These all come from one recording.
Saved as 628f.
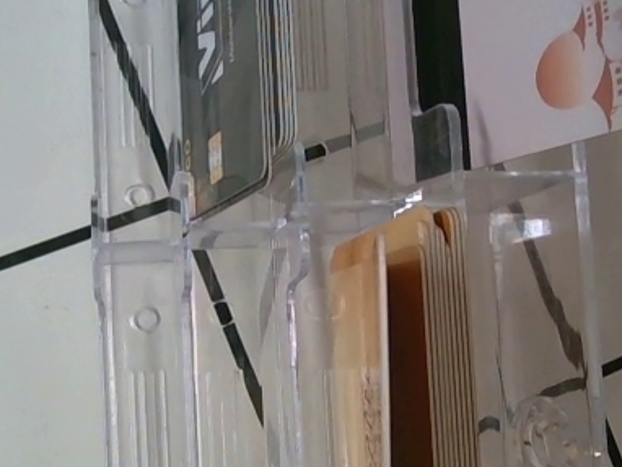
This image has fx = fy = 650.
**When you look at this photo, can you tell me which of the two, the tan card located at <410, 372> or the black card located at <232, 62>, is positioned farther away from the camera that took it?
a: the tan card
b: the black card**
b: the black card

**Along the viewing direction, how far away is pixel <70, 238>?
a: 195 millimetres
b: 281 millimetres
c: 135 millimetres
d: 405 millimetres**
a: 195 millimetres

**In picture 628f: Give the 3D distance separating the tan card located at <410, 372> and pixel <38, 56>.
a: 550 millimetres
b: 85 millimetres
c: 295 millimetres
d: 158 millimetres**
d: 158 millimetres

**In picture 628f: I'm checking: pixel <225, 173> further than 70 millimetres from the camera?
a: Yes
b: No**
a: Yes

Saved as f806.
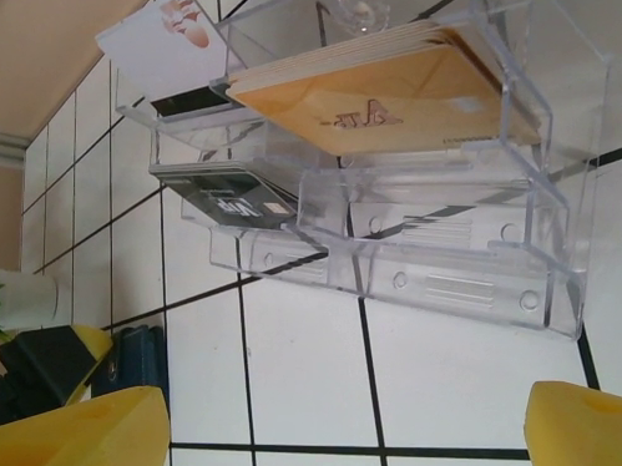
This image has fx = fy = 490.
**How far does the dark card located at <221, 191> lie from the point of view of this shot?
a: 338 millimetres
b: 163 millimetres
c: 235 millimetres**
c: 235 millimetres

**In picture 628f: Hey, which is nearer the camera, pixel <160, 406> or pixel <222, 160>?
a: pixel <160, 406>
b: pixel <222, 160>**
b: pixel <222, 160>

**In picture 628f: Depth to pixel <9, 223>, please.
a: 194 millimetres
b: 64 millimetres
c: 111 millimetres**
a: 194 millimetres

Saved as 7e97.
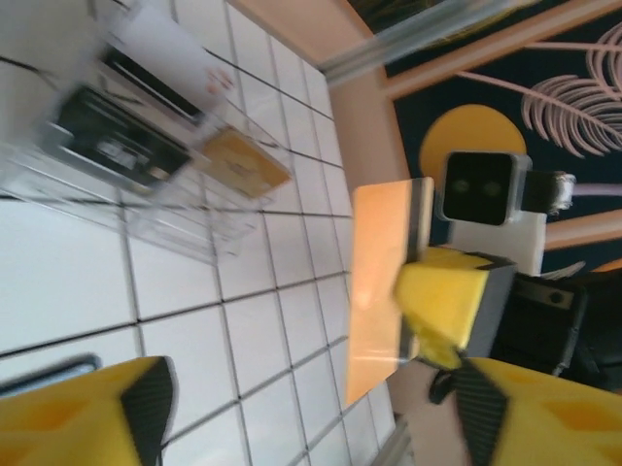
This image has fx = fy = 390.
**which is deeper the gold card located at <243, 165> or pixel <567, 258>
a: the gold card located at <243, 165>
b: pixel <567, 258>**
b: pixel <567, 258>

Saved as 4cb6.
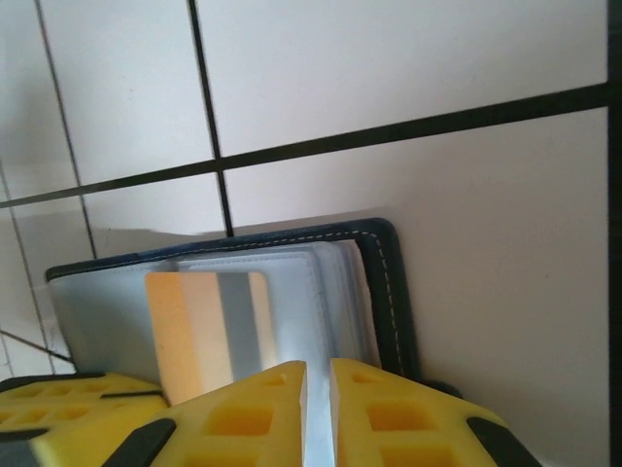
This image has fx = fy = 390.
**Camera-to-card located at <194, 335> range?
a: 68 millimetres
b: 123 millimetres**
b: 123 millimetres

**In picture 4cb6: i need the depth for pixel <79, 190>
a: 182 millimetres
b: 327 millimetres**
a: 182 millimetres

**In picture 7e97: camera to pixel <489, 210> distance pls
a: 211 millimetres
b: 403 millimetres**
a: 211 millimetres

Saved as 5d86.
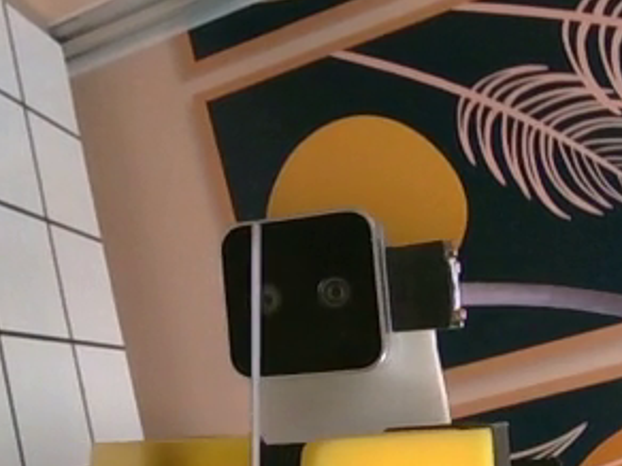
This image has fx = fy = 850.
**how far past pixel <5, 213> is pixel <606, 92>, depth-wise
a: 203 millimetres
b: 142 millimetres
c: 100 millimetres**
b: 142 millimetres

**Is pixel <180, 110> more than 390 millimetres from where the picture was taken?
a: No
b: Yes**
b: Yes

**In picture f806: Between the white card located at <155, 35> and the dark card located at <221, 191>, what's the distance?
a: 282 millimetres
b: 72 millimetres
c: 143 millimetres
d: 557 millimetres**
b: 72 millimetres

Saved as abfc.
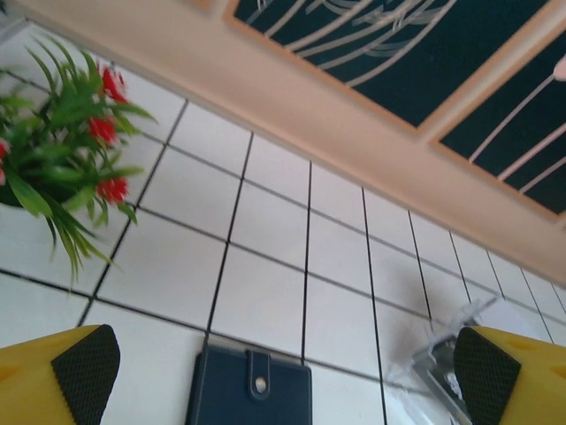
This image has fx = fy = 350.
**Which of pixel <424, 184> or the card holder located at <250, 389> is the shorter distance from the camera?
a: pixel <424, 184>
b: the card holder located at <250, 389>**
b: the card holder located at <250, 389>

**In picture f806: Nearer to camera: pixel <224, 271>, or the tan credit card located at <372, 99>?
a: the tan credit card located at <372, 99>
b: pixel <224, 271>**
a: the tan credit card located at <372, 99>

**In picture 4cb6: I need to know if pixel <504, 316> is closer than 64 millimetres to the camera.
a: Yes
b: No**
b: No

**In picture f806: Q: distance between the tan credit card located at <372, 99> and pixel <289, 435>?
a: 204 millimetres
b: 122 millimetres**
a: 204 millimetres

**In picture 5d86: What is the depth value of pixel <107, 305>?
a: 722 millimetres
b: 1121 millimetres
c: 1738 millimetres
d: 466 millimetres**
a: 722 millimetres

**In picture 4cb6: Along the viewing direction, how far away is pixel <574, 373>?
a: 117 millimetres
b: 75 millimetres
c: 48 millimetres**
b: 75 millimetres

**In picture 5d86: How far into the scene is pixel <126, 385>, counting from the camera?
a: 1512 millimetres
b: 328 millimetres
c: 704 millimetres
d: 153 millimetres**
c: 704 millimetres

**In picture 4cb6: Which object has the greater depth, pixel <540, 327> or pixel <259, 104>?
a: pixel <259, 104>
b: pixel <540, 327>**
a: pixel <259, 104>

